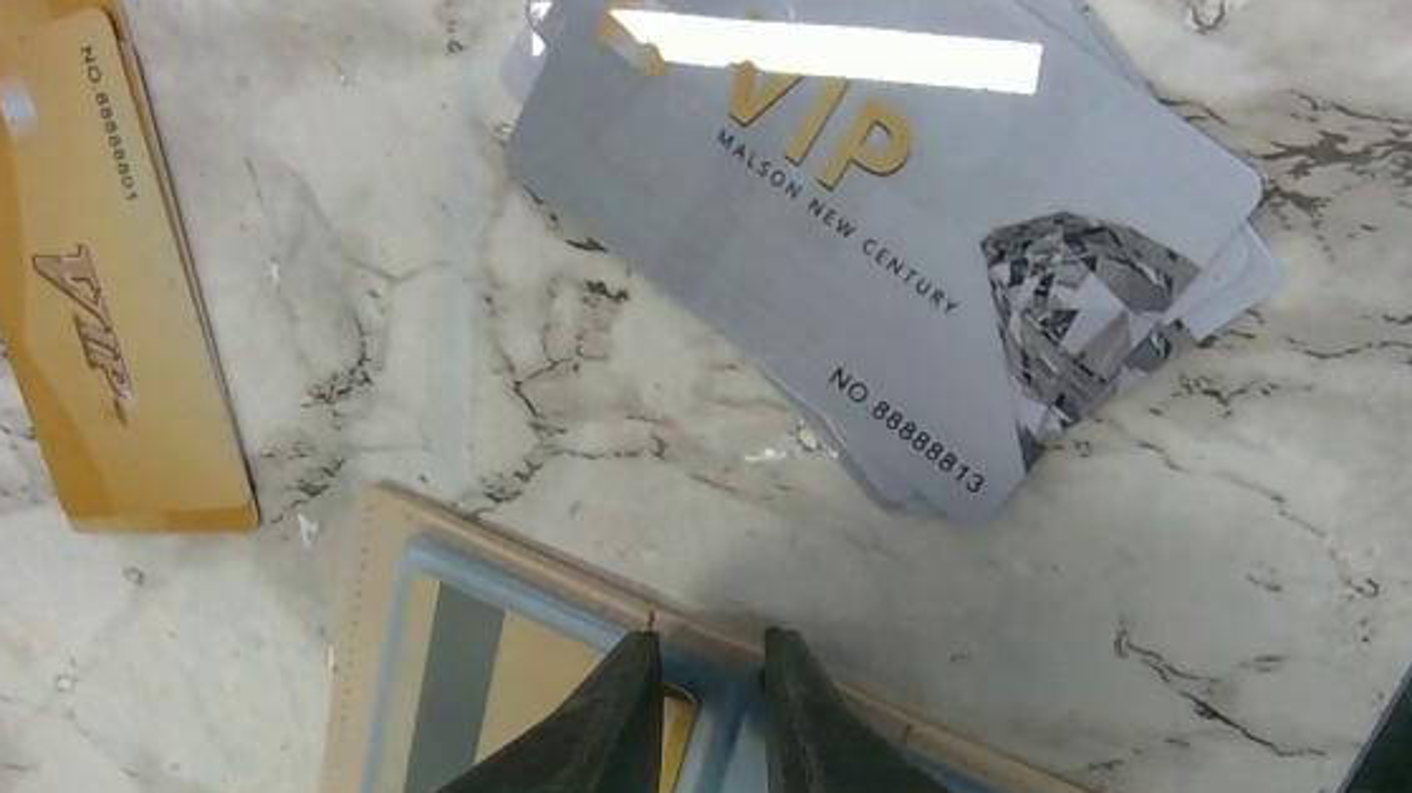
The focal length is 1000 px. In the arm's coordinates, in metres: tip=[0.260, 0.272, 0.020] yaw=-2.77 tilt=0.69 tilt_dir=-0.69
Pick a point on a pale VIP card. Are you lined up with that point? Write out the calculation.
Pale VIP card: at (647, 140)
Going straight down, the gripper lands at: (727, 640)
Offset right in the image ≈ -0.009 m
Offset up in the image ≈ 0.073 m
Image right, in the arm's axes = (cos(yaw), sin(yaw)) = (cos(-2.77), sin(-2.77)) = (-0.932, -0.363)
Image up, in the arm's axes = (-sin(yaw), cos(yaw)) = (0.363, -0.932)
Move = offset right × image right + offset up × image up = -0.009 × (-0.932, -0.363) + 0.073 × (0.363, -0.932) = (0.035, -0.065) m
Goal = tip + move = (0.260, 0.272) + (0.035, -0.065) = (0.295, 0.207) m
Distance to move = √(0.035² + (-0.065)²) = 0.074 m
Lined up (within 0.02 m)? 0.074 ≥ 0.02, so no
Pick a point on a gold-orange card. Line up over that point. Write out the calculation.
Gold-orange card: at (51, 172)
Going straight down, the gripper lands at: (727, 640)
Offset right in the image ≈ -0.128 m
Offset up in the image ≈ 0.074 m
Image right, in the arm's axes = (cos(yaw), sin(yaw)) = (cos(-2.77), sin(-2.77)) = (-0.932, -0.363)
Image up, in the arm's axes = (-sin(yaw), cos(yaw)) = (0.363, -0.932)
Move = offset right × image right + offset up × image up = -0.128 × (-0.932, -0.363) + 0.074 × (0.363, -0.932) = (0.146, -0.023) m
Goal = tip + move = (0.260, 0.272) + (0.146, -0.023) = (0.406, 0.249) m
Distance to move = √(0.146² + (-0.023)²) = 0.148 m
Lined up to begin with (within 0.02 m)? 0.148 ≥ 0.02, so no
